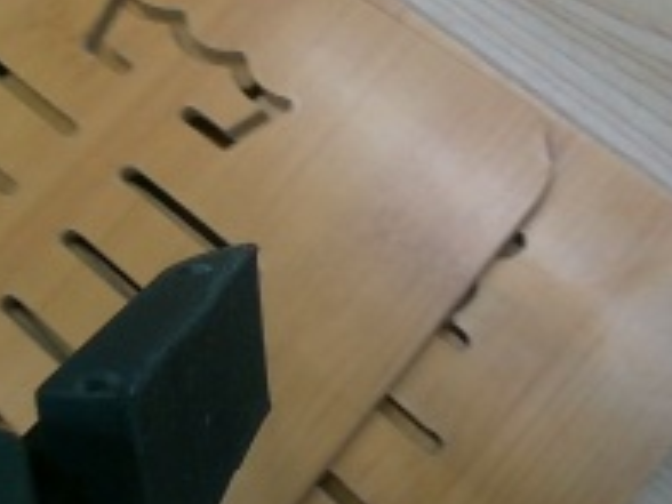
1. Need the closer of the top board at 87,176 and the bottom board at 601,330 to the camera.
(1) the top board
(2) the bottom board
(2)
2. Along the viewing direction, how far away is the spot at 317,344?
(1) 226 millimetres
(2) 127 millimetres
(2)
3. Can you tell how far the spot at 252,125 is from the camera?
(1) 143 millimetres
(2) 21 millimetres
(3) 40 millimetres
(4) 75 millimetres
(1)
4. Which is the closer of the two, the spot at 584,481 or the spot at 80,248?
(1) the spot at 584,481
(2) the spot at 80,248
(1)
5. How distant is the spot at 447,406 from the spot at 584,481?
(1) 25 millimetres
(2) 46 millimetres
(3) 13 millimetres
(1)
